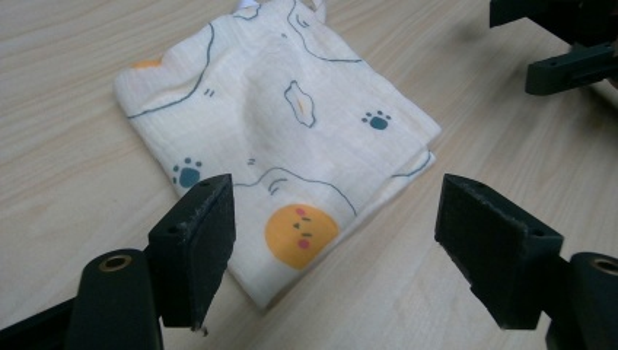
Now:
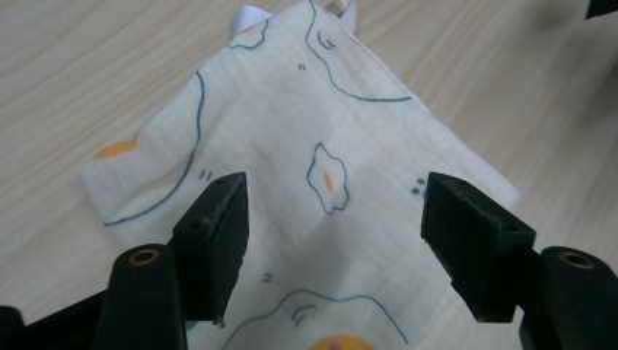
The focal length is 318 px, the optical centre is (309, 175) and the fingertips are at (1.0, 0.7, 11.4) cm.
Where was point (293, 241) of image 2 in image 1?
[272, 134]
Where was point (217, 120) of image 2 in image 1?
[221, 55]
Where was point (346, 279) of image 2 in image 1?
[311, 168]
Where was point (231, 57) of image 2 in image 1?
[233, 21]
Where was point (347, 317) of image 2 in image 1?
[311, 191]
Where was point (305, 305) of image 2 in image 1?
[279, 178]
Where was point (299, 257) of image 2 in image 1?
[276, 145]
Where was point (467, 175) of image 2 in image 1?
[402, 113]
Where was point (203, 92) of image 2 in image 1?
[213, 35]
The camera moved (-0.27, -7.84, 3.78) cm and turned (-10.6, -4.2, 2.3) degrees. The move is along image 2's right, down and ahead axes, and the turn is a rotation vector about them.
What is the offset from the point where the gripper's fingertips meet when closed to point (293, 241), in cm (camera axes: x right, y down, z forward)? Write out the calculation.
In image 1: (272, 134)
Lens distortion: small
Corrected for the turn = (272, 134) rotated by (10.6, 4.2, -2.3) degrees = (292, 74)
Disparity in y = 74 − 241 = -167 px
Pixels from centre = 74 − 175 = -101 px
Depth = (focal length × move down − pixels from centre × move ahead) ÷ disparity = (318 × (-7.84) − (-101) × 3.78) ÷ (-167) = (-2493.12 − (-381.78)) ÷ (-167) = -2111.34 ÷ (-167) = 12.6 cm
Right of the camera = (x − centre x) × depth ÷ focal length = (293 − 309) × 12.6 ÷ 318 = -0.6 cm
Down from the camera = (y − centre y) × depth ÷ focal length = (241 − 175) × 12.6 ÷ 318 = 2.6 cm
Offset = (right, down, depth) − fingertips = (-0.6, 2.6, 12.6) − (1.0, 0.7, 11.4) = (-1.6, 1.9, 1.2) cm
Would the fingertips close on that exact spot? no
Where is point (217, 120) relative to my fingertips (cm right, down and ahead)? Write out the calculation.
In image 1: (221, 55)
Lens distortion: small
Corrected for the turn = (221, 55) rotated by (10.6, 4.2, -2.3) degrees = (233, -11)
Disparity in y = -11 − 120 = -131 px
Pixels from centre = -11 − 175 = -186 px
Depth = (focal length × move down − pixels from centre × move ahead) ÷ disparity = (318 × (-7.84) − (-186) × 3.78) ÷ (-131) = (-2493.12 − (-703.08)) ÷ (-131) = -1790.04 ÷ (-131) = 13.7 cm
Right of the camera = (x − centre x) × depth ÷ focal length = (217 − 309) × 13.7 ÷ 318 = -4.0 cm
Down from the camera = (y − centre y) × depth ÷ focal length = (120 − 175) × 13.7 ÷ 318 = -2.4 cm
Offset = (right, down, depth) − fingertips = (-4.0, -2.4, 13.7) − (1.0, 0.7, 11.4) = (-5.0, -3.1, 2.3) cm
Would the fingertips close on that exact spot? no
